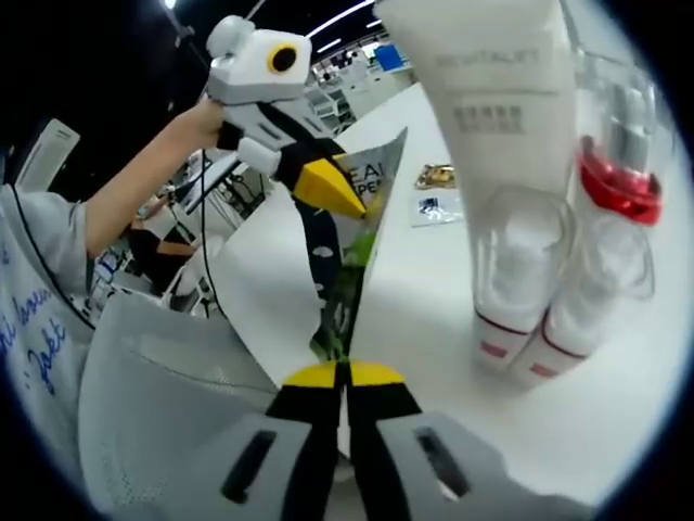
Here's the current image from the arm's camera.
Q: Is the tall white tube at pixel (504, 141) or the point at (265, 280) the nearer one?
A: the tall white tube at pixel (504, 141)
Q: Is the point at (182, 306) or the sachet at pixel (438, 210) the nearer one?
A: the sachet at pixel (438, 210)
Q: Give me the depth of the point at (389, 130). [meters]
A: 0.464m
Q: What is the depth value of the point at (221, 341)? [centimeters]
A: 26.9cm
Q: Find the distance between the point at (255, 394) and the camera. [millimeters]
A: 195mm
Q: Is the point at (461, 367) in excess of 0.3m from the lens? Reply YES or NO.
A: NO
